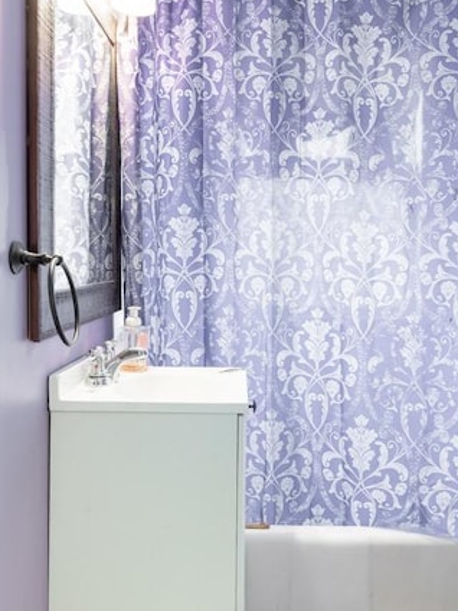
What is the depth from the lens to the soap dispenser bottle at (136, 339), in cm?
216.8
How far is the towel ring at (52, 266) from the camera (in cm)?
138.4
